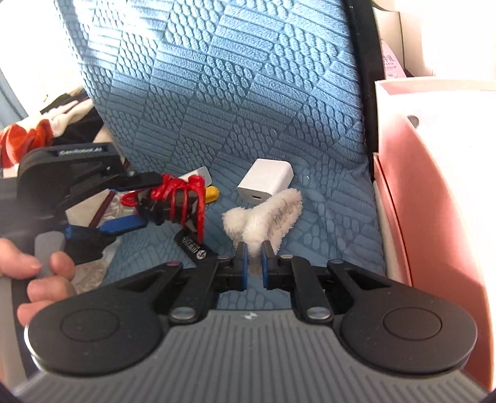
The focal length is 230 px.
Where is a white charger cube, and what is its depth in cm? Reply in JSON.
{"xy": [267, 177], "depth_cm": 25.1}
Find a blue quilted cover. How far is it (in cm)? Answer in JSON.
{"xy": [217, 84], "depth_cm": 22.5}
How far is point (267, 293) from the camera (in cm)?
19.0
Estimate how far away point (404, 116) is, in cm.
11.7
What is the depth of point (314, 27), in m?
0.15
